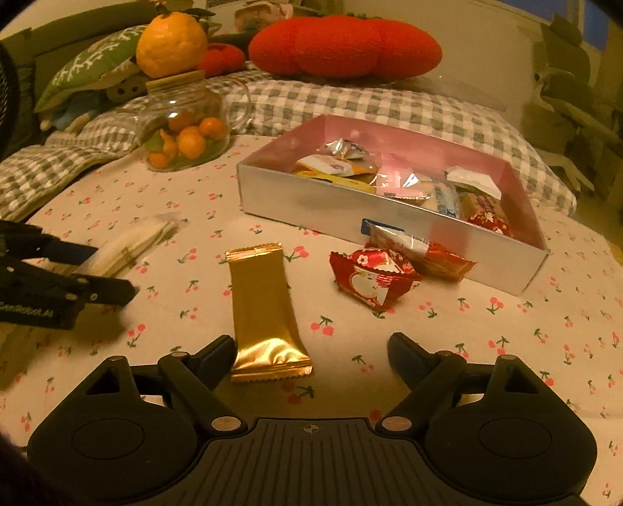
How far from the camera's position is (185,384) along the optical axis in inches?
2.80

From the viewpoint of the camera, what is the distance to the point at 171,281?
0.195m

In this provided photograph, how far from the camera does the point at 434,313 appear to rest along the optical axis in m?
0.175

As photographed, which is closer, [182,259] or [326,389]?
[326,389]

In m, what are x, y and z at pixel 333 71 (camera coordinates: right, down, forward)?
(0.033, -0.304, 0.373)

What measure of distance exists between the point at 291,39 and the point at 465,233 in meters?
0.397

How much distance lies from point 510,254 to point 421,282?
2.76 inches

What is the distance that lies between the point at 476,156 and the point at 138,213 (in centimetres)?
40.0

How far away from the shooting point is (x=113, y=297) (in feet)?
0.539

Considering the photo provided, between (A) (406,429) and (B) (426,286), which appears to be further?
(B) (426,286)

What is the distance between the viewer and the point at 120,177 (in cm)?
33.4

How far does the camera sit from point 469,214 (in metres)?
0.225

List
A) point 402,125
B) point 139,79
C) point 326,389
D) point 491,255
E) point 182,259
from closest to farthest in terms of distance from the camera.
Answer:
1. point 326,389
2. point 491,255
3. point 182,259
4. point 402,125
5. point 139,79

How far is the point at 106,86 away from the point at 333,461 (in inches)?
24.94

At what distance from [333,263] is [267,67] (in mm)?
432

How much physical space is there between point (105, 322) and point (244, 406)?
121 mm

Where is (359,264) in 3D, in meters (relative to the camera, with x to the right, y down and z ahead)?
(0.025, -0.002, 0.154)

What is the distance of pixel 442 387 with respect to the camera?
0.070 meters

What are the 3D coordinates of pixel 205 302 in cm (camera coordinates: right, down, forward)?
(-7.1, 2.3, 18.2)

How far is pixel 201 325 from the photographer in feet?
0.551

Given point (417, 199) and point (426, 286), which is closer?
point (426, 286)

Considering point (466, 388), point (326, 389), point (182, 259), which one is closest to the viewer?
point (466, 388)

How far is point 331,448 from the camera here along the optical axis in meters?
0.050
